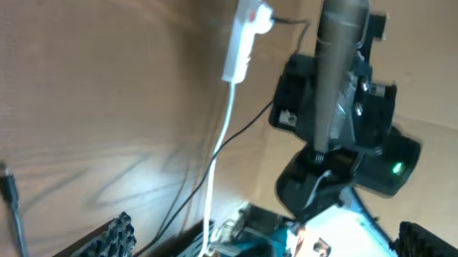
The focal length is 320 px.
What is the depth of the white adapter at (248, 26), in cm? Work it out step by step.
True size ≈ 6.4 cm
Edges: (234, 23), (268, 31)
Size in the image = √((268 - 234)² + (31 - 23)²) = 35 px
Distance = focal length · true size / size in the image = 320 · 6.4 / 35 = 58.5 cm
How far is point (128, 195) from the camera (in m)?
0.44
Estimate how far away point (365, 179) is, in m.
0.35
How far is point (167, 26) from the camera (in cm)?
42.1
